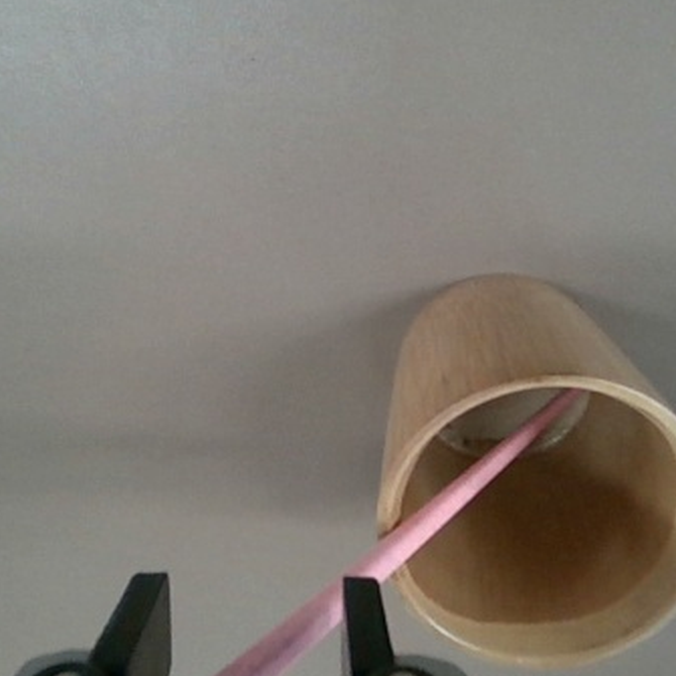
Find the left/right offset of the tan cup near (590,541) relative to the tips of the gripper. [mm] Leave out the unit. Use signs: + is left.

-96

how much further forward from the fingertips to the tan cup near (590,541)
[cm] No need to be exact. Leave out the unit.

7

